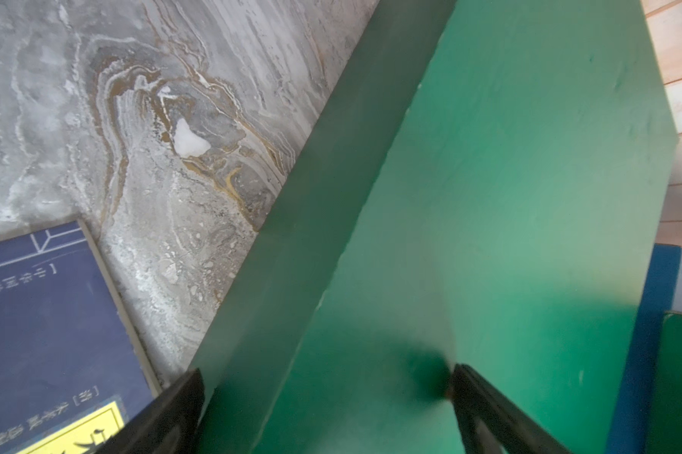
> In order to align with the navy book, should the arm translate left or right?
left
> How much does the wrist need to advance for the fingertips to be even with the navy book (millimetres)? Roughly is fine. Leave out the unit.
19
